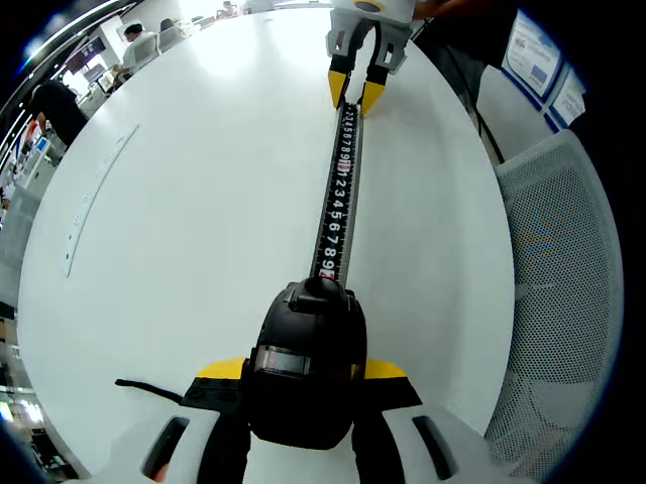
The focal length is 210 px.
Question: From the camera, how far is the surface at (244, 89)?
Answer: about 24.8 cm

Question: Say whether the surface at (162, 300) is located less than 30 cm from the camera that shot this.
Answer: yes

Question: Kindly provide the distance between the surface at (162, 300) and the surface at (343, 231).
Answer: about 17.6 cm

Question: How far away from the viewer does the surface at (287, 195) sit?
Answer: about 18.3 cm

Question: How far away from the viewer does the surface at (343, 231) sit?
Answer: about 16.3 cm

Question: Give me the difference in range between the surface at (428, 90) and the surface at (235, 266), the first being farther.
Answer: about 6.7 cm

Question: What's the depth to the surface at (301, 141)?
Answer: about 20.1 cm

